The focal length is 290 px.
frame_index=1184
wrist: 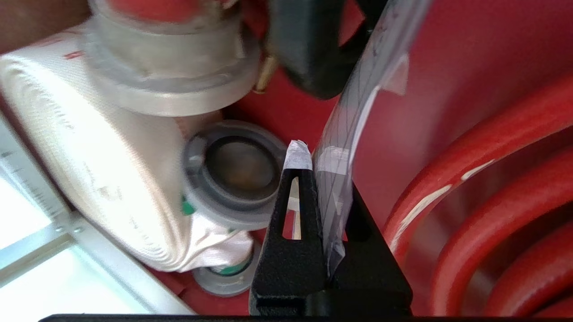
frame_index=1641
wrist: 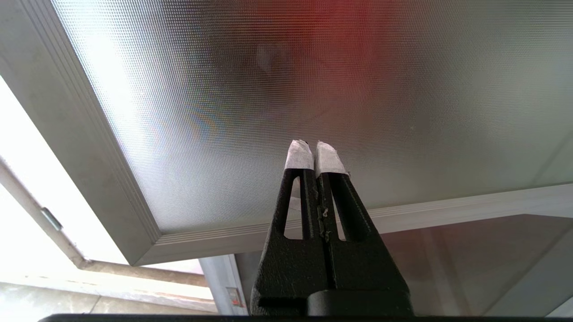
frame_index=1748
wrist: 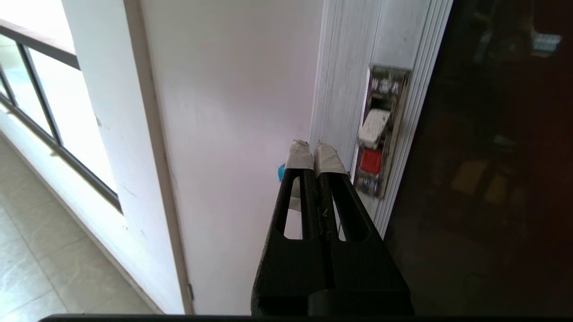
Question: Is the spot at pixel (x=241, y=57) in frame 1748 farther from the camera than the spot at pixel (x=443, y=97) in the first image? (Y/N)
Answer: Y

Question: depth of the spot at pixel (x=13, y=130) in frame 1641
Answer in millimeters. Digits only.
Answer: 700

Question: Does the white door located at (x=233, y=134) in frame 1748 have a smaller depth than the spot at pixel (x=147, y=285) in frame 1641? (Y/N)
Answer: Y

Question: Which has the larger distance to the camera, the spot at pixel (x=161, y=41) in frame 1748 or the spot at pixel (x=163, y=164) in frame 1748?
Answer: spot at pixel (x=163, y=164) in frame 1748

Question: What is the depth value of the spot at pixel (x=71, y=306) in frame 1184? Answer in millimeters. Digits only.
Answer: 374

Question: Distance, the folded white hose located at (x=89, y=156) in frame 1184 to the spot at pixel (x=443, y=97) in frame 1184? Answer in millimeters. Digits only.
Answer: 286

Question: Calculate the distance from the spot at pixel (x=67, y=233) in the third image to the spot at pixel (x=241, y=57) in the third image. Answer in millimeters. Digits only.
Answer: 2188

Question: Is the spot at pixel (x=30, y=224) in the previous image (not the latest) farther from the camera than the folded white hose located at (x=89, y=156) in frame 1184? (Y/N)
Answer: Y

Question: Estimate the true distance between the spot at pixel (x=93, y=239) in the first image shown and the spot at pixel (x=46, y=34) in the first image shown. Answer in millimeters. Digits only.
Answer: 252

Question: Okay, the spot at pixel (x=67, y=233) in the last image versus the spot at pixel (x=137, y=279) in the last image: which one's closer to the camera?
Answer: spot at pixel (x=137, y=279) in the last image

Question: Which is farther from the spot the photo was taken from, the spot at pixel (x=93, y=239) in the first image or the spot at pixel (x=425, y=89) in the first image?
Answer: spot at pixel (x=93, y=239) in the first image

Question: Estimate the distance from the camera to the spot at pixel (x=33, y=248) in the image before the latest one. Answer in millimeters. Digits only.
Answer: 1019

